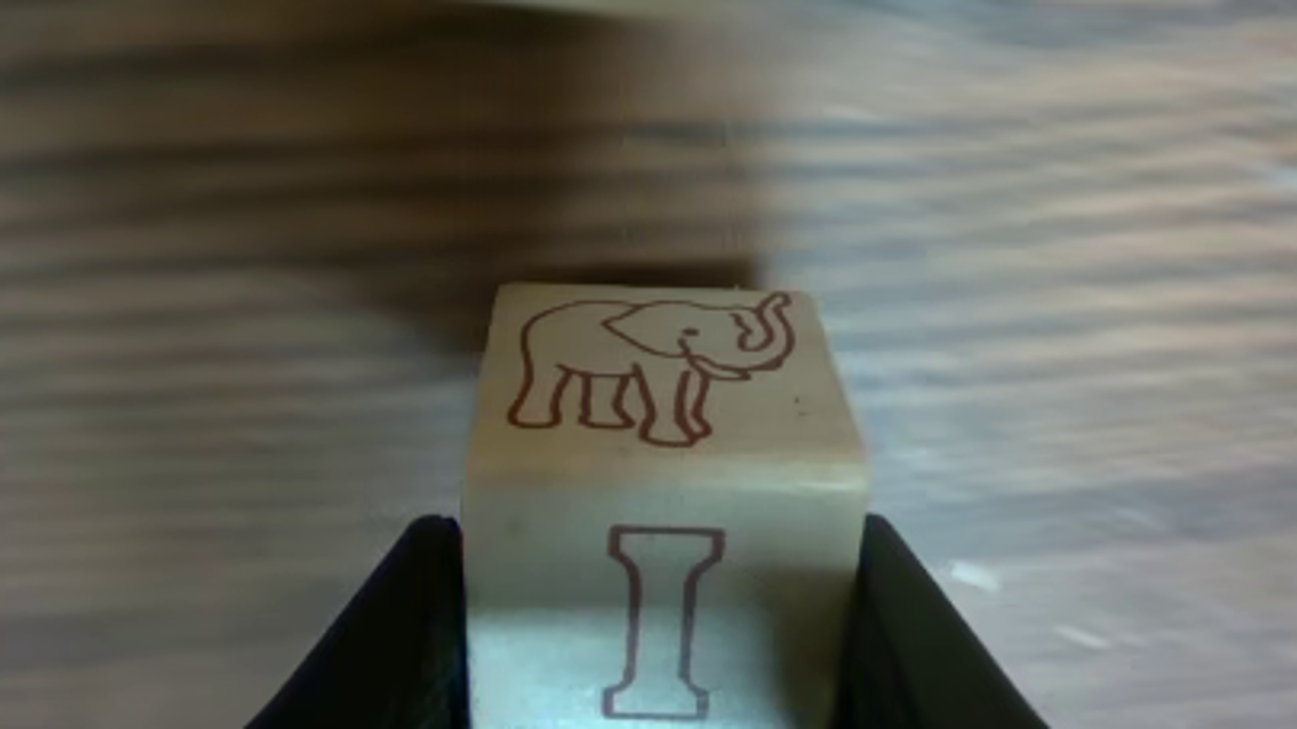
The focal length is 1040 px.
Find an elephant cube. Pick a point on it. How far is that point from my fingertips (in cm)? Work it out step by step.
Where the fingertips would meet: at (612, 580), depth ~ 9.5 cm
Elephant cube: at (666, 484), depth ~ 8.0 cm
Forward = object depth - fingertip depth = 8.0 - 9.5 = -1.5 cm
Right of the fingertips ~ 0.4 cm
Down from the fingertips ~ -1.3 cm
Straight-line distance = sqrt(forward**2 + right**2 + down**2) = sqrt((-1.5)**2 + 0.4**2 + (-1.3)**2) = 2.0 cm
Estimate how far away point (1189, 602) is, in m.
0.136
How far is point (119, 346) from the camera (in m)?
0.112
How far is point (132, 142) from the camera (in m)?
0.103
